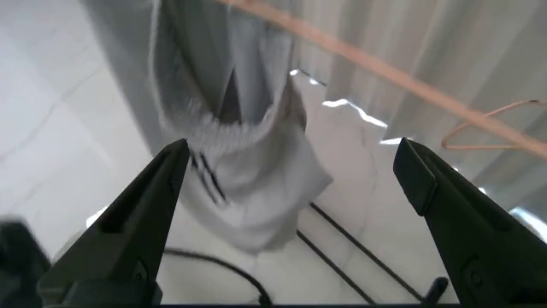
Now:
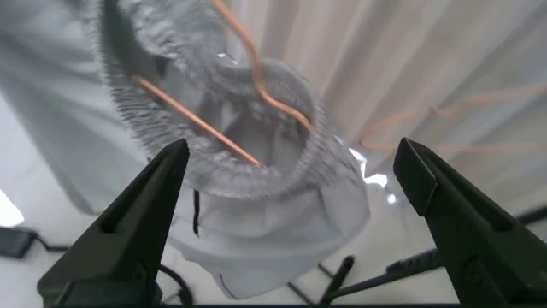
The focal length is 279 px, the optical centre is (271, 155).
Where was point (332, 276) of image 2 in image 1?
[420, 298]
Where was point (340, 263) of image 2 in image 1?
[429, 285]
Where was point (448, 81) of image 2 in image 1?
out of view
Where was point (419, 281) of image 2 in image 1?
out of view
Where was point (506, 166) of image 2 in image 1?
out of view
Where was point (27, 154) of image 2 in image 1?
[138, 165]
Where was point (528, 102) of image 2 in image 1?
out of view
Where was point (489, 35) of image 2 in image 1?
out of view
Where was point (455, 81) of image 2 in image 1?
out of view
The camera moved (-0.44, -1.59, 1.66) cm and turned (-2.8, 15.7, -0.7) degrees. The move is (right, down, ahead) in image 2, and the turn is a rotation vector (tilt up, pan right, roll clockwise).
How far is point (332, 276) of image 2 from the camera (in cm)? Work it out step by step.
In image 1: (420, 298)
Lens distortion: small
Without the rotation = (420, 298) rotated by (2.8, -15.7, 0.7) degrees = (329, 270)
Shift in y = 270 − 276 = -6 px, too small to triangulate
Depth by eye ≈ 113.5 cm
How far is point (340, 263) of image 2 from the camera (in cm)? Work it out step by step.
In image 1: (429, 285)
Lens distortion: small
Without the rotation = (429, 285) rotated by (2.8, -15.7, 0.7) degrees = (336, 258)
Shift in y = 258 − 263 = -5 px, too small to triangulate
Depth by eye ≈ 117.3 cm
